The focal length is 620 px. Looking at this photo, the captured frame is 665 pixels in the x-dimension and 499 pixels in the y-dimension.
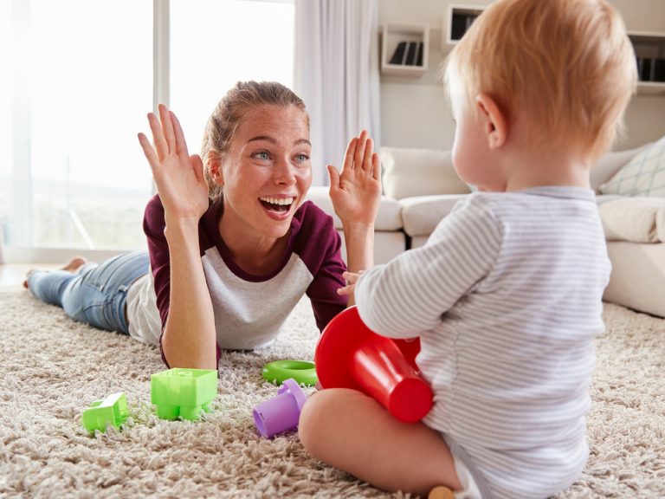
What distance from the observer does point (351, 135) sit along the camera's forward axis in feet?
14.8

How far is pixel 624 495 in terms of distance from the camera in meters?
0.80

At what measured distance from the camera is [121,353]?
1589 millimetres

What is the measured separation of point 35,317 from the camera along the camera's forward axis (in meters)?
2.11

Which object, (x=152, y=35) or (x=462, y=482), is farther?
(x=152, y=35)

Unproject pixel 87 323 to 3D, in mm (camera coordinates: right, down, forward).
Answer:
(-771, 233, 2017)

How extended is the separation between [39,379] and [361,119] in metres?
3.48

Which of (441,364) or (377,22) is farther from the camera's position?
(377,22)

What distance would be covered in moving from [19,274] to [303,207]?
267cm

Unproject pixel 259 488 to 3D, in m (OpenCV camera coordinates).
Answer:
(-0.09, 0.30, 0.80)

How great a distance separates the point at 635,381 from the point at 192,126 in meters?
3.88

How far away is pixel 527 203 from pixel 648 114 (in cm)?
459

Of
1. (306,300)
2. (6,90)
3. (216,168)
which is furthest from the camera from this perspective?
(6,90)

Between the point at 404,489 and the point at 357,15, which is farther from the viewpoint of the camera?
the point at 357,15

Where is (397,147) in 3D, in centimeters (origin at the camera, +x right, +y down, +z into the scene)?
(47, -73, 446)

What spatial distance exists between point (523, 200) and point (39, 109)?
4.49 meters

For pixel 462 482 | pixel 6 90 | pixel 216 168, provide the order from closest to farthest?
pixel 462 482
pixel 216 168
pixel 6 90

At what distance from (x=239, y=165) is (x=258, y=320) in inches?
15.2

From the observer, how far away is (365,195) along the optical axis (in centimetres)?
143

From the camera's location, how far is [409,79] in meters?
4.63

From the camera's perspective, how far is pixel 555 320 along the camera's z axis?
704mm

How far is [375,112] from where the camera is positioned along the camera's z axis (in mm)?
4551

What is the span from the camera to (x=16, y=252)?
14.6 ft
